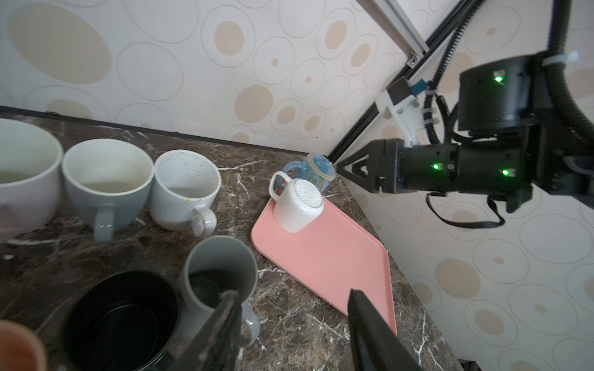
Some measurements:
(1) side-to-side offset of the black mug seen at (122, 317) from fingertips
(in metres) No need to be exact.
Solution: Roughly 0.20 metres to the left.
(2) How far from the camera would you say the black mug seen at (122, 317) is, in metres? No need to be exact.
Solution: I'd say 0.24 metres.
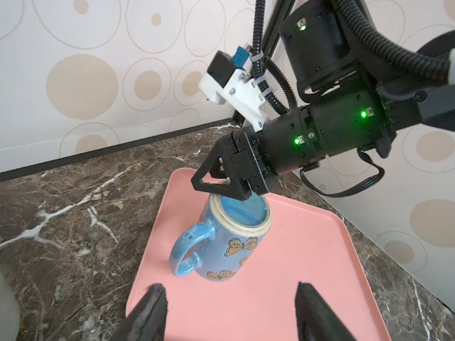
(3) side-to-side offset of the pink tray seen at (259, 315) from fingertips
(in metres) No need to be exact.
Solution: Roughly 0.04 metres to the right.
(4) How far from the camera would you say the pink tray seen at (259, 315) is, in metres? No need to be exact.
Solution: I'd say 0.30 metres.
